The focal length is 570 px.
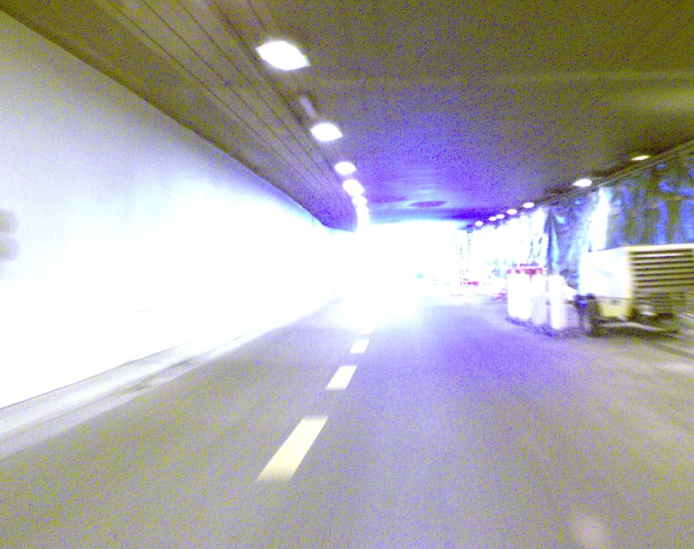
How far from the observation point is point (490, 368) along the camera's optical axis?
855 centimetres

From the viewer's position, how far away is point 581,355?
907 centimetres

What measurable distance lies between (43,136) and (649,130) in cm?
1165

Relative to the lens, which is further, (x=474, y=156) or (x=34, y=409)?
(x=474, y=156)

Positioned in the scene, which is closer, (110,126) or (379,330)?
(110,126)

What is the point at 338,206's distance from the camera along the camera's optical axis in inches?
1071

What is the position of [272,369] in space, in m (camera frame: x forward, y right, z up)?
(9.63, -1.15, -1.57)

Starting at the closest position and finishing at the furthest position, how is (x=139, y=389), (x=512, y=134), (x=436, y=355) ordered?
(x=139, y=389) → (x=436, y=355) → (x=512, y=134)

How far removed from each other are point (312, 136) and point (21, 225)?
18.8 ft

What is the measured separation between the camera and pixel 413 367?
9092mm

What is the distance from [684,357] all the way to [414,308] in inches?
490

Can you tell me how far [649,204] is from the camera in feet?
51.7

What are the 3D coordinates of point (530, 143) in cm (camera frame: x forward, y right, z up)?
(1319, 446, 314)

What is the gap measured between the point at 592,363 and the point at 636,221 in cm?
1029

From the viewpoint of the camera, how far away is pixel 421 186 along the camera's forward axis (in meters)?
20.4

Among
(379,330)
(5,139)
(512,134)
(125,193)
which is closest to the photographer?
(5,139)

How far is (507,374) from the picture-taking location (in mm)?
8053

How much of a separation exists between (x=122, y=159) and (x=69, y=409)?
401cm

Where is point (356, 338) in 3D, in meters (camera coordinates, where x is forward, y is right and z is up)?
(12.94, 0.29, -1.45)

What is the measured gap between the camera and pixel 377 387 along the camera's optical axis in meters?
7.84

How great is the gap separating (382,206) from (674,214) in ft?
48.7

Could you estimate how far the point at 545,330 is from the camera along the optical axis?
1174 cm

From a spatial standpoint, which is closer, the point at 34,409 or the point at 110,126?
the point at 34,409
